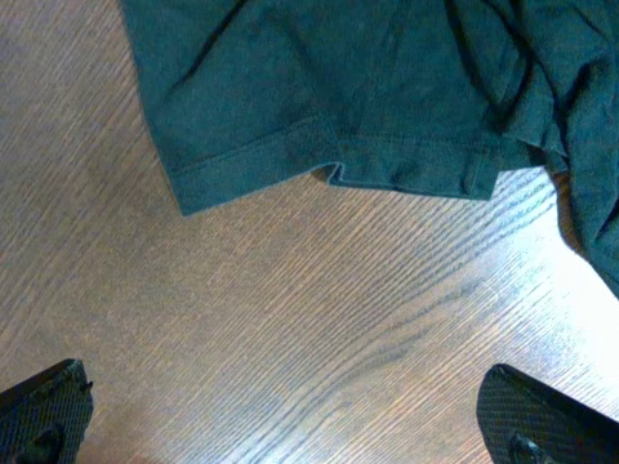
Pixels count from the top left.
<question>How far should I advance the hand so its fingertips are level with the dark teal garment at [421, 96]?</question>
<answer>Estimated 13.3 cm.</answer>
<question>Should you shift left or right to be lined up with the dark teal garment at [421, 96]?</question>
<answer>The answer is right.</answer>
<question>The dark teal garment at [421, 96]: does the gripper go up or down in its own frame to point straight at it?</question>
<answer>Go up.</answer>
